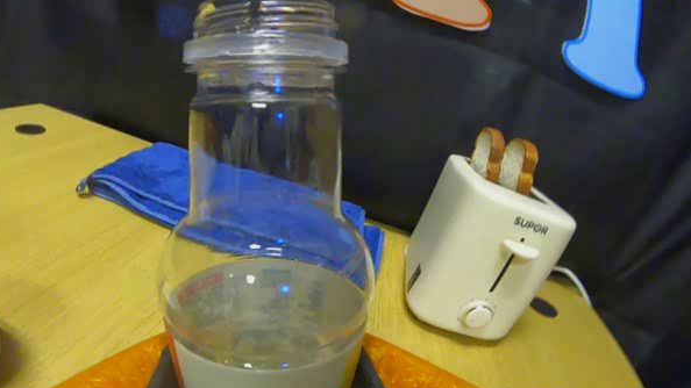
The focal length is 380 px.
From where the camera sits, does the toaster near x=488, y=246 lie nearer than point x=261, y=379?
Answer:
no
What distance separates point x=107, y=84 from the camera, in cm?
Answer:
53.6 centimeters
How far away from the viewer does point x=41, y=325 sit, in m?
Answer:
0.180 meters
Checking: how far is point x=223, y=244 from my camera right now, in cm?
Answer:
8.7 centimeters
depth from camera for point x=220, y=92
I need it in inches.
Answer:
3.2 inches
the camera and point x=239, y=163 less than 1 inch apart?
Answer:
no
